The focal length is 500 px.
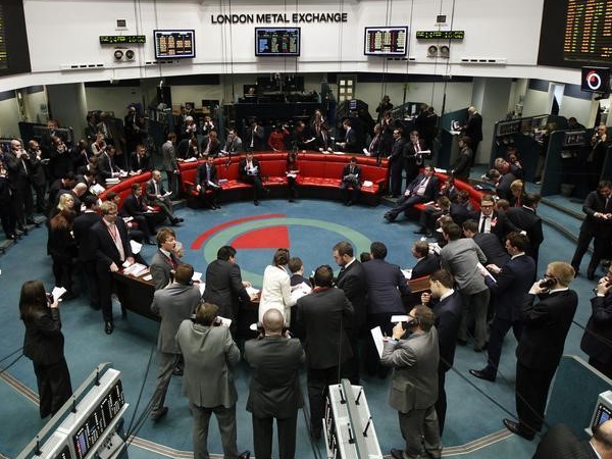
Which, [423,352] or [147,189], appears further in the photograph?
[147,189]

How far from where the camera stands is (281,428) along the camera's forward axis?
428 cm

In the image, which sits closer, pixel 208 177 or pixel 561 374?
pixel 561 374

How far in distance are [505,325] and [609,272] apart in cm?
124

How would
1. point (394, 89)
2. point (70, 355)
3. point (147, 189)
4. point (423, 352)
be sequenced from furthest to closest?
point (394, 89)
point (147, 189)
point (70, 355)
point (423, 352)

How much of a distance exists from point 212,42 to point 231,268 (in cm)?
1274

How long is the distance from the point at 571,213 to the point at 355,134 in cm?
610

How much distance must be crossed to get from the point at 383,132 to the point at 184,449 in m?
10.3

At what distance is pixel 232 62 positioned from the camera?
54.2 ft

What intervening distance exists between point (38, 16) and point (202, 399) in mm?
12756

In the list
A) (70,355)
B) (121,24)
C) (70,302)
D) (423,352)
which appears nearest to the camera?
(423,352)

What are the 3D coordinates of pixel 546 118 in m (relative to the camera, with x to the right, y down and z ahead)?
(6.49, -3.01, 14.15)

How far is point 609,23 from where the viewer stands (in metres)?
10.7

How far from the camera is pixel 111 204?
666 cm

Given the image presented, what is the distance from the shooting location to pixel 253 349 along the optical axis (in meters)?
3.94

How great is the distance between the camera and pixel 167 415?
5255mm

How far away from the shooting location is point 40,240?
32.3 ft

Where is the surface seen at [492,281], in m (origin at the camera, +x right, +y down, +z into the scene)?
(2.16, 0.60, 6.06)

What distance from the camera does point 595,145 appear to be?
11538 mm

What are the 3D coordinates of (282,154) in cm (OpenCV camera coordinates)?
(-63, -195, 1305)

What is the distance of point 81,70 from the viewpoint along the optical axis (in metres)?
14.0

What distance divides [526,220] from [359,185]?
217 inches

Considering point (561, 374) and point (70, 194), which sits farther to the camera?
point (70, 194)
